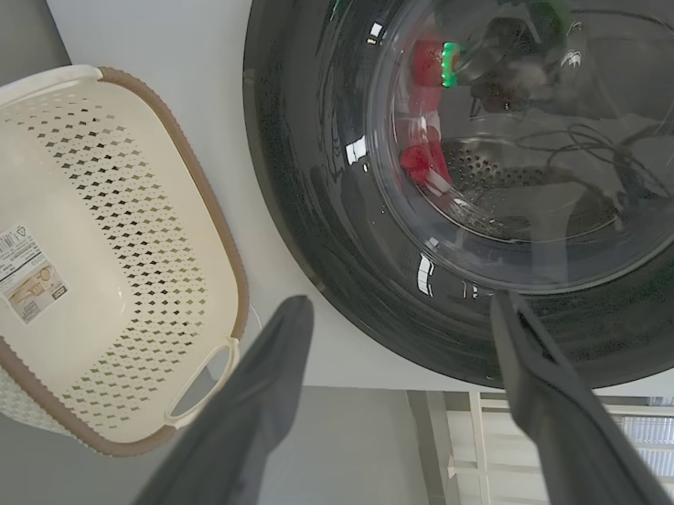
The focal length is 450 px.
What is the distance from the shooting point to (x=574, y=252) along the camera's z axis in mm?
378

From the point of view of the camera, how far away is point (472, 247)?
1.368ft

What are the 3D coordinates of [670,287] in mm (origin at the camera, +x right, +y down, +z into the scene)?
(268, 30, 321)

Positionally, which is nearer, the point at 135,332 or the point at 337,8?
the point at 337,8

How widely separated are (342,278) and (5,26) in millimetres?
360

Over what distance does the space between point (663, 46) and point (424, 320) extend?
0.946 feet

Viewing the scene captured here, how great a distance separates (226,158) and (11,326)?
22.3 centimetres

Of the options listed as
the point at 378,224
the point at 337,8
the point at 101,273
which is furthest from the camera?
the point at 101,273

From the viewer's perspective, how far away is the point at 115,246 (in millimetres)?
493

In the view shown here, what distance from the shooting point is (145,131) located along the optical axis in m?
0.412

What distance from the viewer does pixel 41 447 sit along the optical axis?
43.8 centimetres

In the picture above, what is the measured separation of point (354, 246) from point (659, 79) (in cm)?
27.4

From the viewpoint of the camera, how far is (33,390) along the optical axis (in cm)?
29.9

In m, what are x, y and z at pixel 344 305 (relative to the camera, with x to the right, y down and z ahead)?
(0.007, 0.048, 0.404)

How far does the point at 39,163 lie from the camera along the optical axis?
1.434ft

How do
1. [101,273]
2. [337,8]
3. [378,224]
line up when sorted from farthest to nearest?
[101,273] > [378,224] > [337,8]

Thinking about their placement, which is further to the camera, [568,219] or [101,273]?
[101,273]

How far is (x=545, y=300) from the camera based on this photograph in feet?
1.221

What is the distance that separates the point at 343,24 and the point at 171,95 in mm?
183

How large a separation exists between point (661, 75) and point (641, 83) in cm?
1.5

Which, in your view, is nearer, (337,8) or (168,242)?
(337,8)

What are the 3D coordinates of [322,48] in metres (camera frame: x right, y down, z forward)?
(-0.011, -0.148, 0.321)

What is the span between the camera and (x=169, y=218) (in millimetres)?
468
